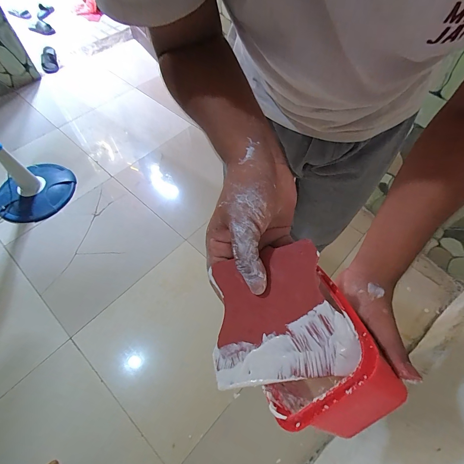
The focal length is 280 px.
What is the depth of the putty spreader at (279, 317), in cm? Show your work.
Edges: (213, 348), (361, 348)
True span ≈ 12.5 cm
Span in pixels = 361 − 213 = 148 px
Distance = focal length × true span / span in pixels = 280 × 12.5 / 148 = 23.6 cm
